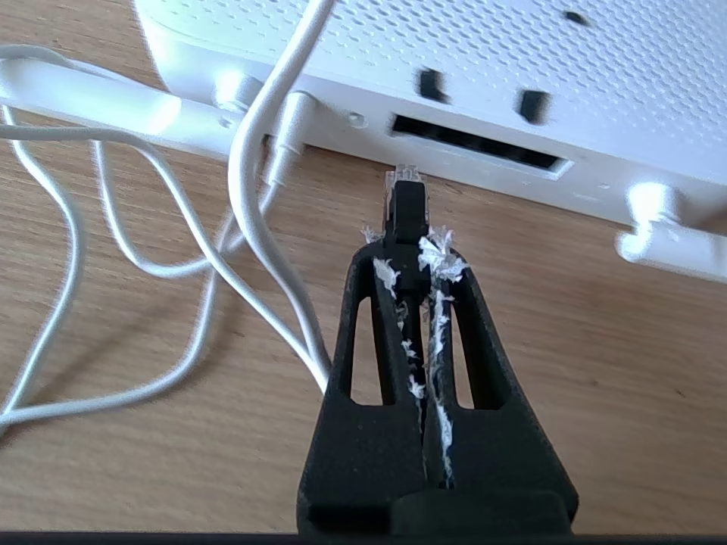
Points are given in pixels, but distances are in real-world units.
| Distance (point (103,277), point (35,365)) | 30 mm. |
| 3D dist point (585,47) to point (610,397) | 113 mm. |
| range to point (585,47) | 155 mm. |
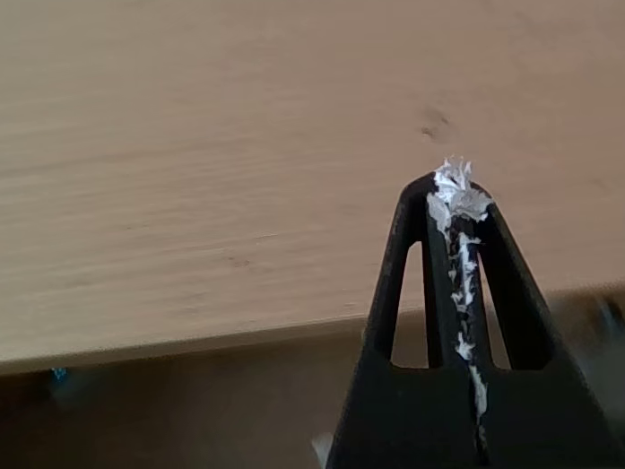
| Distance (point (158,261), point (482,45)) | 158 mm. |
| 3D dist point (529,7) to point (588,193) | 86 mm. |
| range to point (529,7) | 233 mm. |
